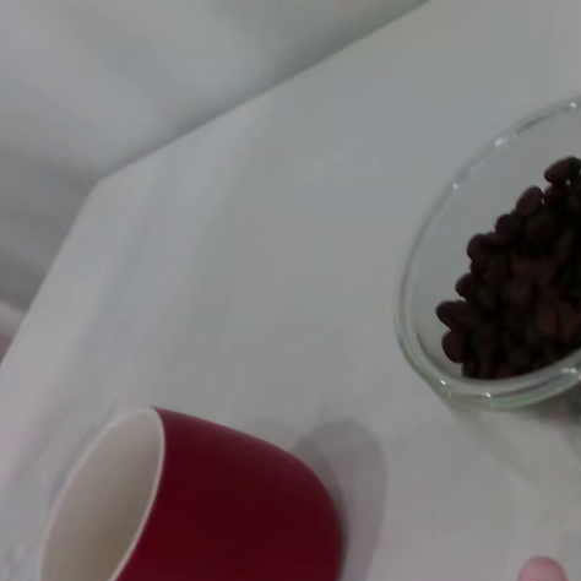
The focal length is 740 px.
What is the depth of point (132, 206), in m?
0.724
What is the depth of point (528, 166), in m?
0.213
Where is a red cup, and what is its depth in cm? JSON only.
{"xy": [177, 501], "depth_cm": 23.7}
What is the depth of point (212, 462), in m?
0.258
